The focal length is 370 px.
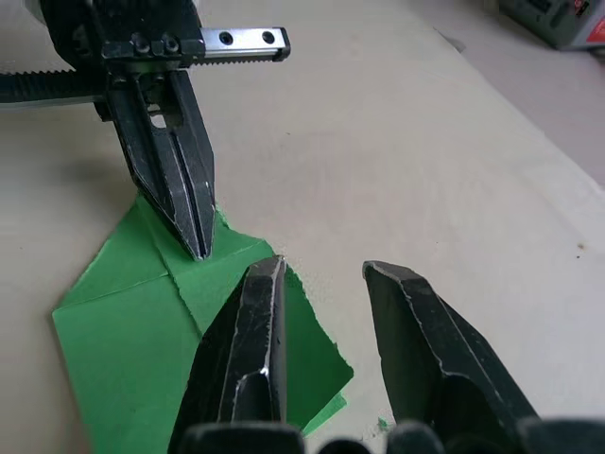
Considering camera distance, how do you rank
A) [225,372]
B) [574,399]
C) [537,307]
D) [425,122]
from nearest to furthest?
1. [225,372]
2. [574,399]
3. [537,307]
4. [425,122]

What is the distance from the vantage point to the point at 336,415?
119 mm

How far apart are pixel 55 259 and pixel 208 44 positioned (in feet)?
0.327

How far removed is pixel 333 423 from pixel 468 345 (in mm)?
71

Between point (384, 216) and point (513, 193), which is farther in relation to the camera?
point (513, 193)

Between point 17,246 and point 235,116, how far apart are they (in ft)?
0.381

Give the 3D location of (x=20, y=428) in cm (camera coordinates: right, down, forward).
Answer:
(-8.3, 6.0, 10.7)

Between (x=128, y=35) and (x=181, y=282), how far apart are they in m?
0.088

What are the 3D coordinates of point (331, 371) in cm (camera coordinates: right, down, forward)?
(1.0, 5.0, 12.5)

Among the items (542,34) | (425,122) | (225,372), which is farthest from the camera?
(542,34)

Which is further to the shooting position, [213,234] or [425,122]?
[425,122]

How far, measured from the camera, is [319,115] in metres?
0.214

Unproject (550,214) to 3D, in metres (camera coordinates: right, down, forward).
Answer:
(0.135, -0.006, 0.200)

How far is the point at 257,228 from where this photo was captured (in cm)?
15.9

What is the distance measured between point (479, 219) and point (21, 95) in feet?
0.660

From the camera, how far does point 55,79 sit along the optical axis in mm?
133

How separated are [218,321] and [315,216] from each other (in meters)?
0.103

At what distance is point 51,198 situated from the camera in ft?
0.512

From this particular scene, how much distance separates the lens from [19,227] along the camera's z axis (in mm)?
145

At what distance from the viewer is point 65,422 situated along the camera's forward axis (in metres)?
0.110

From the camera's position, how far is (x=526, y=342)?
14.8cm

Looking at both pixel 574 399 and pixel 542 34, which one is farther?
pixel 542 34

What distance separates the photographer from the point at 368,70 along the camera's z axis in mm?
254
